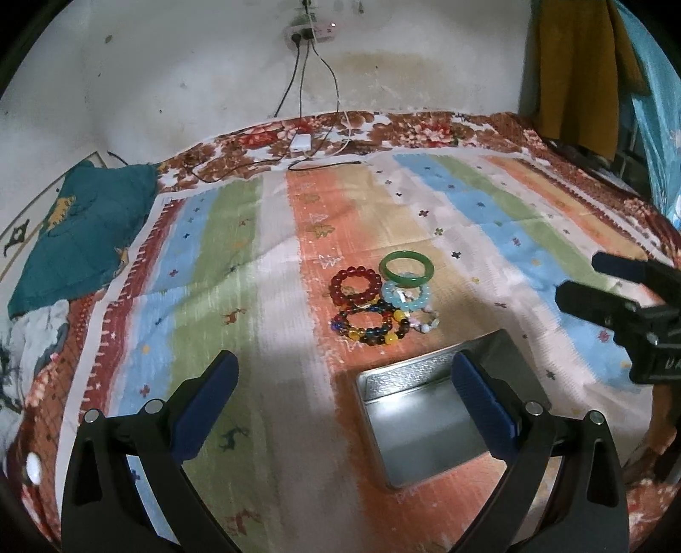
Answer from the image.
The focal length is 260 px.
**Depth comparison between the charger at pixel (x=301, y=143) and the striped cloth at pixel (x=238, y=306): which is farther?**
The farther one is the charger.

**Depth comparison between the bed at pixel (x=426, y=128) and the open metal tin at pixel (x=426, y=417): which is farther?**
The farther one is the bed.

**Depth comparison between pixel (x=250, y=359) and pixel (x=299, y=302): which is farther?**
The farther one is pixel (x=299, y=302).

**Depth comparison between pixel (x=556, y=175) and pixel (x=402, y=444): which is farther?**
The farther one is pixel (x=556, y=175).

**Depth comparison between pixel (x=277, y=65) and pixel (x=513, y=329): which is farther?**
The farther one is pixel (x=277, y=65).

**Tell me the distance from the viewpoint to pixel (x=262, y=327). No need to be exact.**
It's about 30 cm away.

